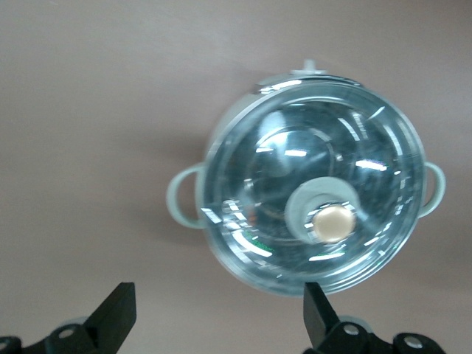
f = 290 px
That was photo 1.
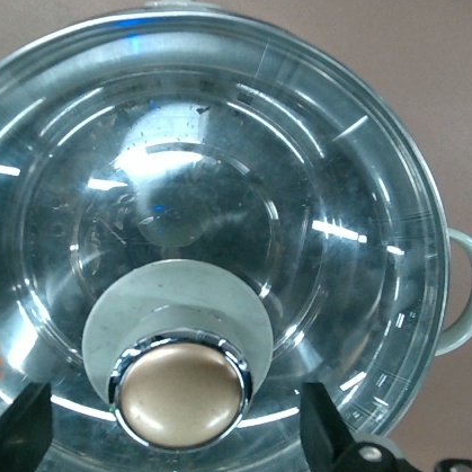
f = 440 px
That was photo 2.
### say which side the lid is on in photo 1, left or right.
right

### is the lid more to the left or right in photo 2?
left

